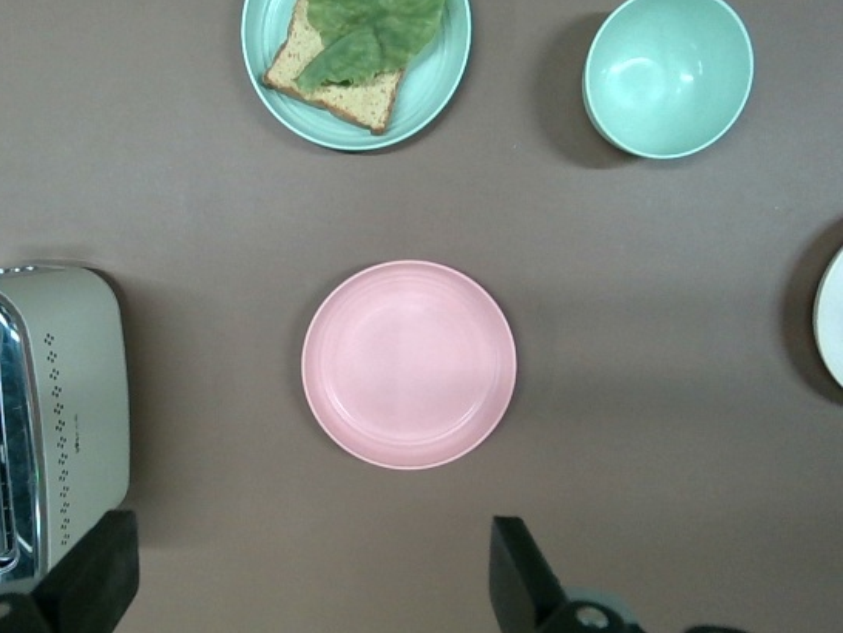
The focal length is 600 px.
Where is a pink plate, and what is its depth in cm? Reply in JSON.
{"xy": [408, 360], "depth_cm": 57.6}
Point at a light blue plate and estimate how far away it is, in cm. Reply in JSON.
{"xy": [433, 76], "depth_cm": 53.3}
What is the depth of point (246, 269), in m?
0.572
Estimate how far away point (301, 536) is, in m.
0.609
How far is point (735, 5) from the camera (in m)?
0.523
